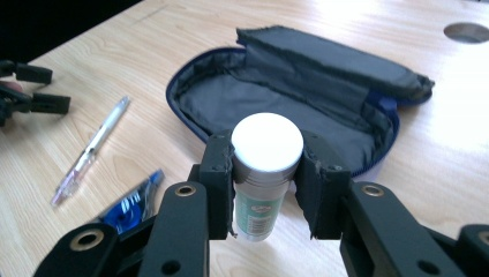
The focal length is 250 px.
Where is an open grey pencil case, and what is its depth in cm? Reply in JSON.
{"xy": [300, 104], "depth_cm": 26.6}
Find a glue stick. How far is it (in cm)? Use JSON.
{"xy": [265, 142], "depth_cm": 9.1}
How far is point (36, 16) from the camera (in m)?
0.48
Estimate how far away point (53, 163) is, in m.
0.28
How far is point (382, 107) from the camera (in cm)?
21.1
